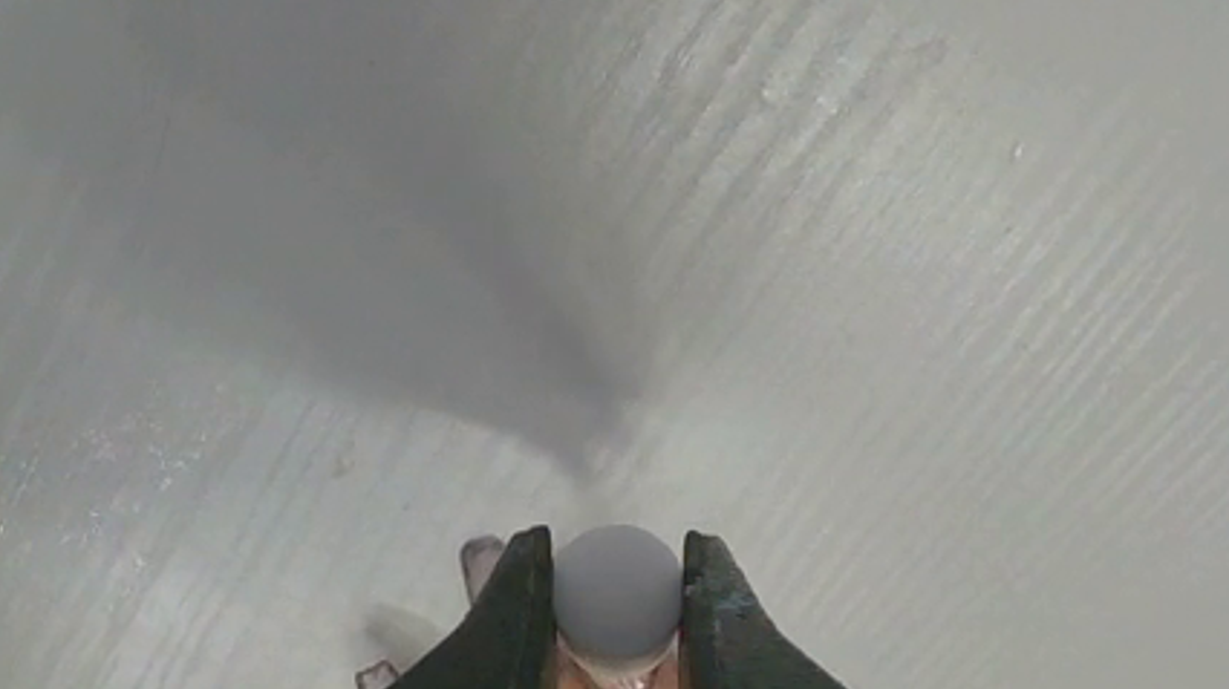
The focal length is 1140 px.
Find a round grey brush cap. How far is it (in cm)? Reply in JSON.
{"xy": [615, 572], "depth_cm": 13.0}
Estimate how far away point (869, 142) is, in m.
0.149
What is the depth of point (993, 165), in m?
0.154
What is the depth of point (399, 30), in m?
0.132
